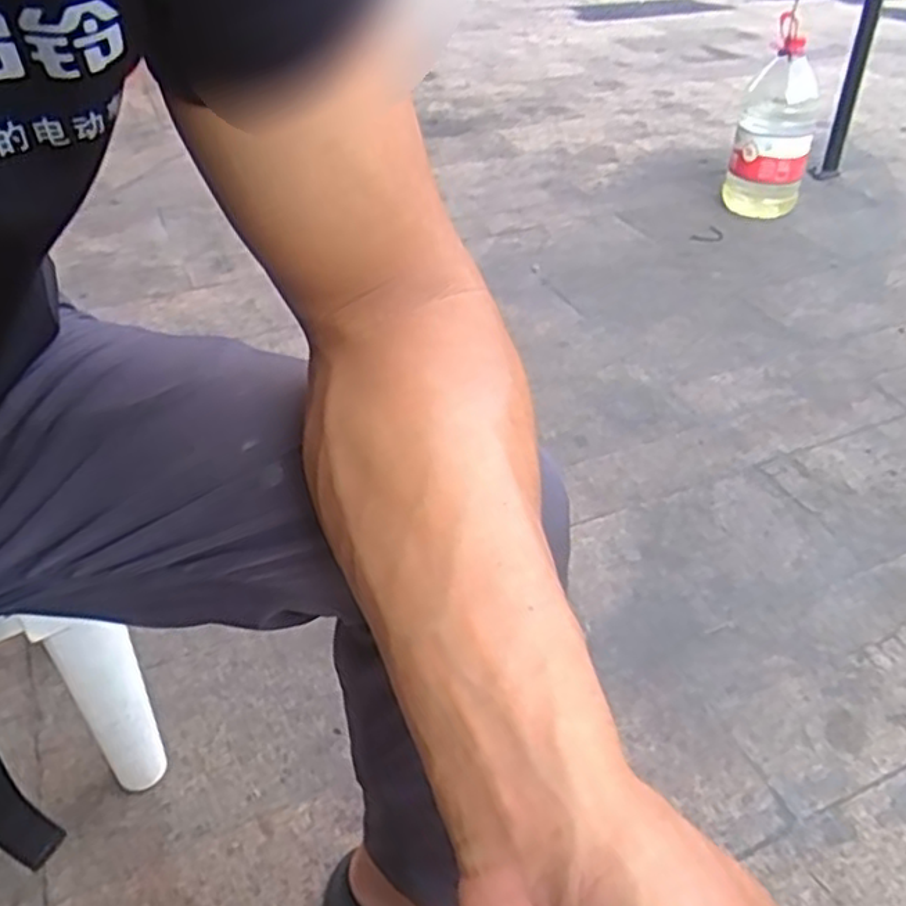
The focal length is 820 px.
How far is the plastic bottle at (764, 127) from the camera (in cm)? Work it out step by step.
Edge pixels: (797, 36), (755, 219)
True size ≈ 38.8 cm
Size in the image = √((797 - 755)² + (219 - 36)²) = 188 px
Distance = focal length · true size / size in the image = 820 · 38.8 / 188 = 169.2 cm
